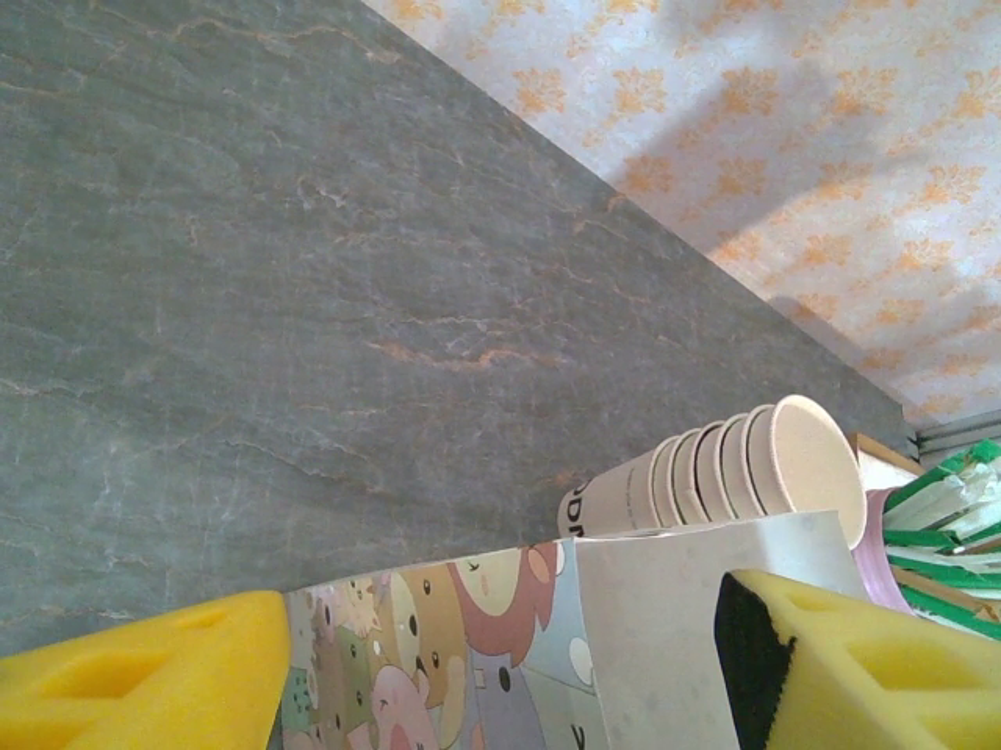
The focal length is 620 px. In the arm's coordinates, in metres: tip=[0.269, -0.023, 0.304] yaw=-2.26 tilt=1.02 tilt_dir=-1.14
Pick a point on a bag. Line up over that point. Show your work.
Bag: pixel (571, 644)
Going straight down, the gripper lands at: (179, 639)
Offset right in the image: about 0.041 m
Offset up in the image: about -0.005 m
Image right, in the arm's axes = (cos(yaw), sin(yaw)) = (cos(-2.26), sin(-2.26)) = (-0.636, -0.772)
Image up, in the arm's axes = (-sin(yaw), cos(yaw)) = (0.772, -0.636)
Move = offset right * image right + offset up * image up = 0.041 * (-0.636, -0.772) + (-0.005) * (0.772, -0.636) = (-0.030, -0.028) m
Target = tip + move = (0.269, -0.023) + (-0.030, -0.028) = (0.239, -0.051) m
Distance to move = sqrt((-0.030)^2 + (-0.028)^2) = 0.041 m
Lined up before moving (within 0.02 m)? 0.041 >= 0.02, so no
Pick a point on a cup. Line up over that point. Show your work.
Cup: pixel (613, 503)
Going straight down, the gripper lands at: (179, 639)
Offset right in the image: about 0.243 m
Offset up in the image: about 0.085 m
Image right, in the arm's axes = (cos(yaw), sin(yaw)) = (cos(-2.26), sin(-2.26)) = (-0.636, -0.772)
Image up, in the arm's axes = (-sin(yaw), cos(yaw)) = (0.772, -0.636)
Move = offset right * image right + offset up * image up = 0.243 * (-0.636, -0.772) + 0.085 * (0.772, -0.636) = (-0.089, -0.242) m
Target = tip + move = (0.269, -0.023) + (-0.089, -0.242) = (0.180, -0.265) m
Distance to move = sqrt((-0.089)^2 + (-0.242)^2) = 0.258 m
Lined up before moving (within 0.02 m)? 0.258 >= 0.02, so no
